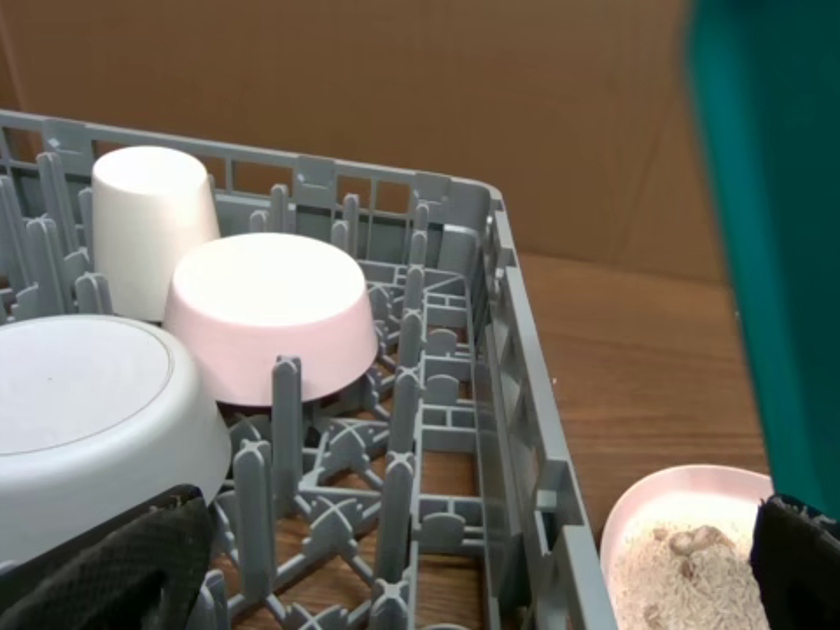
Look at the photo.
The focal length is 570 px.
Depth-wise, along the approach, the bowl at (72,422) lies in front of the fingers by 0.090 meters.
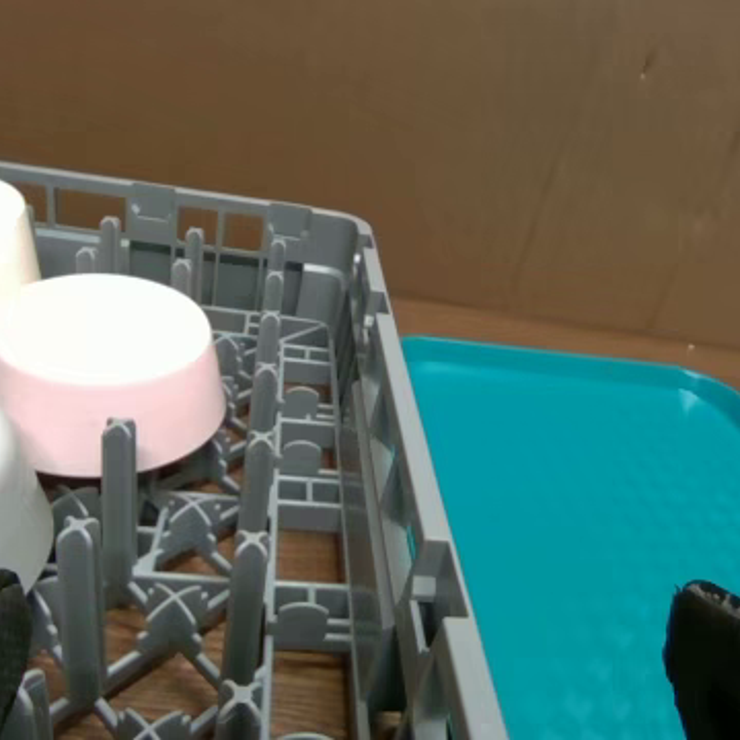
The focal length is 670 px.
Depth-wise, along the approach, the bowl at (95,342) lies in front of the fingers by 0.194 meters.
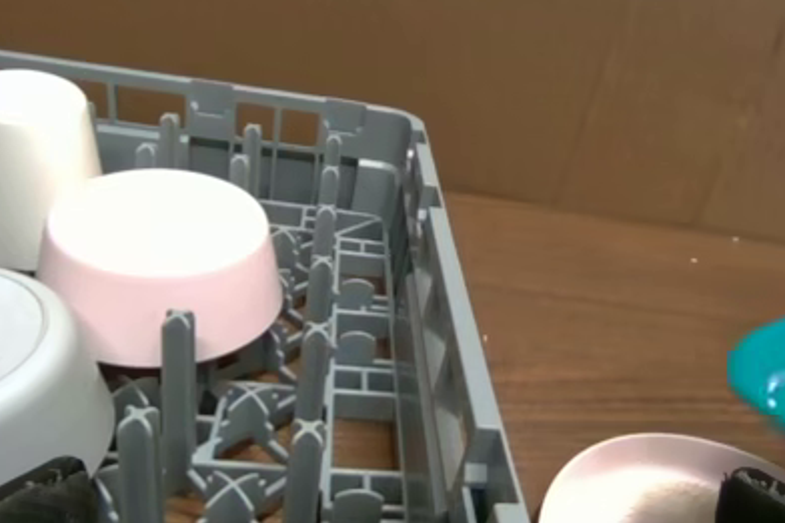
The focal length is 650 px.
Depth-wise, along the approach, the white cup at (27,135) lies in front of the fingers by 0.227 meters.
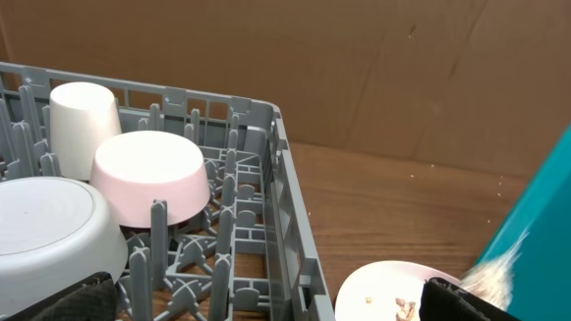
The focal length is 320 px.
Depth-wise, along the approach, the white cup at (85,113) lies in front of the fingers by 0.228 meters.
